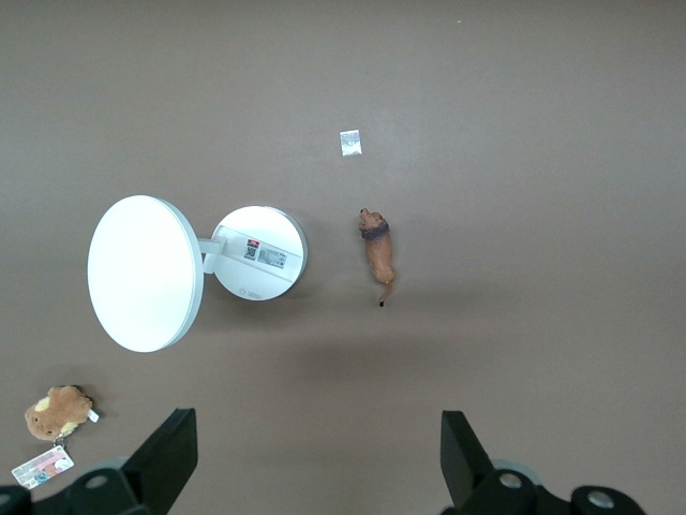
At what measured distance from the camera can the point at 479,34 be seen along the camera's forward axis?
49.7 centimetres

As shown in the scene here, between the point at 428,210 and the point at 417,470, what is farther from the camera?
the point at 417,470

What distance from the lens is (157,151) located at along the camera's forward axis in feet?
1.756

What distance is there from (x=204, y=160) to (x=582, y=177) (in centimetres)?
47.8

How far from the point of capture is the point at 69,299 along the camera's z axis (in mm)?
567

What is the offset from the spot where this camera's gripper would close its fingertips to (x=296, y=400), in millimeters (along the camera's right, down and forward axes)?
(-58, 127, 404)

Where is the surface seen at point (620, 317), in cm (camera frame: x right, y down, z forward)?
(35.3, 7.1, 53.2)

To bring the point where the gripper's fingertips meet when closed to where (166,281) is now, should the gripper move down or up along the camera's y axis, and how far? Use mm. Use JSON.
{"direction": "up", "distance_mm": 48}

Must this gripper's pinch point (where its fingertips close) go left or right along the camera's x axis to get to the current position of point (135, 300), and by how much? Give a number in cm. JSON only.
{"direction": "left", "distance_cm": 14.8}

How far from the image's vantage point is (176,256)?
29.3 cm

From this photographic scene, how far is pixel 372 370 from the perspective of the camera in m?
0.557

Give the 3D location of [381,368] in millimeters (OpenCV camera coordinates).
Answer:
(46, 142, 556)

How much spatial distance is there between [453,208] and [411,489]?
0.391 meters

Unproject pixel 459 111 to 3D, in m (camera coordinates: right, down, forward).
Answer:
(0.139, -0.186, 0.510)

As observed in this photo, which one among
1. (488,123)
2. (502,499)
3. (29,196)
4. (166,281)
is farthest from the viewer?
(29,196)

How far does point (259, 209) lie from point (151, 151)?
172mm

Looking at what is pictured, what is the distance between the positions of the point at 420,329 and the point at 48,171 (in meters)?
0.535

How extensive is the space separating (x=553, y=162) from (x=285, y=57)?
1.170ft

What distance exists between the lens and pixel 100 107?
0.532 meters

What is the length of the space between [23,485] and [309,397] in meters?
0.435

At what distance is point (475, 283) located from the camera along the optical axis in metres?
0.536

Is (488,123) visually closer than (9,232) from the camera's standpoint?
Yes

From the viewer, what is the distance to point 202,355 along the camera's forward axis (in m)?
0.567

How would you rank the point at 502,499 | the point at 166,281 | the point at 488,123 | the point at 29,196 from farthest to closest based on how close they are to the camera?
the point at 29,196 → the point at 488,123 → the point at 166,281 → the point at 502,499

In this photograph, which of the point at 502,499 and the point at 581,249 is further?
the point at 581,249

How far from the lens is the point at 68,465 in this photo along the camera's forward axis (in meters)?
0.598

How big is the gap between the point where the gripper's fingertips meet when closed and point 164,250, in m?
0.193
